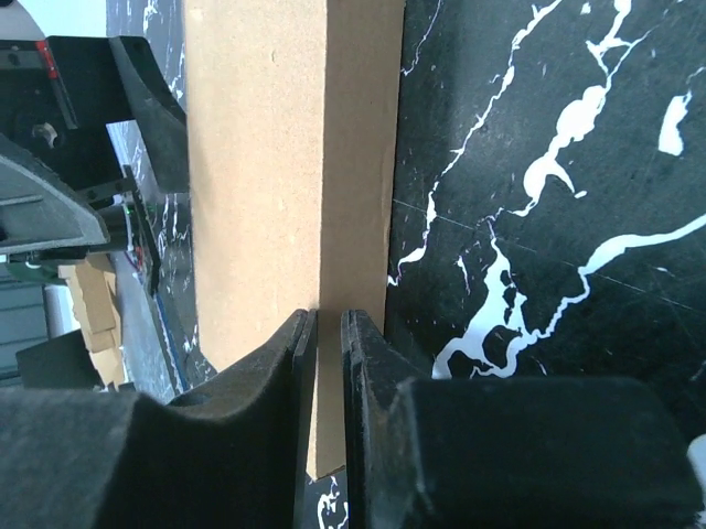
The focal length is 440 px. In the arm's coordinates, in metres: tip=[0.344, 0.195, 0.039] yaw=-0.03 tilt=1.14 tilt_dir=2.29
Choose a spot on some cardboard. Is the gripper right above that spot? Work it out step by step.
Cardboard: pixel (292, 79)
Going straight down, the gripper lands at: (330, 317)
Gap right in the image ≈ -0.009 m
Gap up in the image ≈ 0.079 m
Image right, in the arm's axes = (cos(yaw), sin(yaw)) = (cos(-0.03), sin(-0.03)) = (1.000, -0.030)
Image up, in the arm's axes = (-sin(yaw), cos(yaw)) = (0.030, 1.000)
Move = gap right × image right + gap up × image up = -0.009 × (1.000, -0.030) + 0.079 × (0.030, 1.000) = (-0.007, 0.079) m
Target = tip + move = (0.344, 0.195) + (-0.007, 0.079) = (0.337, 0.274) m
Length of the move = √((-0.007)² + 0.079²) = 0.079 m
Lined up (within 0.02 m)? 0.079 ≥ 0.02, so no
